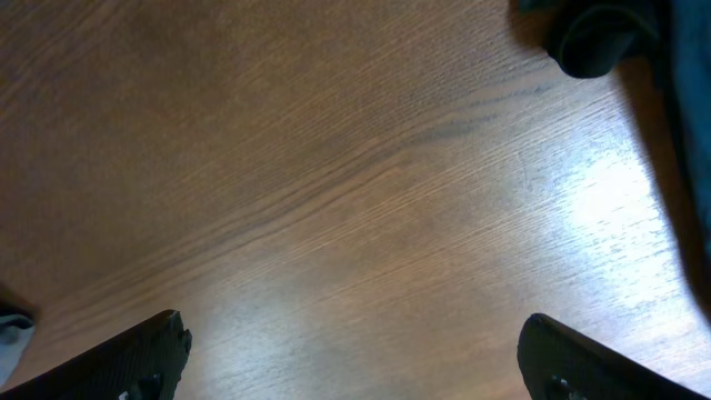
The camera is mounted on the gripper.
The grey cloth at 18,321 sideways from the fingers: how far?
A: 0.311 meters to the right
B: 0.311 meters to the left
B: 0.311 meters to the left
What forward distance along the gripper's pointing direction separates the fingertips from the grey cloth at 18,321?
A: 0.268 meters
B: 0.181 meters
B: 0.181 meters
